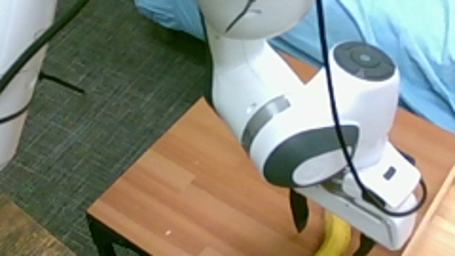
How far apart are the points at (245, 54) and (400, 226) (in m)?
0.28
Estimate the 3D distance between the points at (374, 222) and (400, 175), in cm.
7.8
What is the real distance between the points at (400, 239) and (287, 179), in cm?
20.5
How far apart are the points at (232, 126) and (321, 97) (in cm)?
10.9
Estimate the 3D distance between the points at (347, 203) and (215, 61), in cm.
26.4
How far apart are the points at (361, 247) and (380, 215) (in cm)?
8.9
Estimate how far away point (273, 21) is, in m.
0.61
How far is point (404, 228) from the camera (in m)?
0.91
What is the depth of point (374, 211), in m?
0.92
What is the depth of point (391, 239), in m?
0.92
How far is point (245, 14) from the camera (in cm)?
61.0
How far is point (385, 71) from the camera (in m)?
0.80
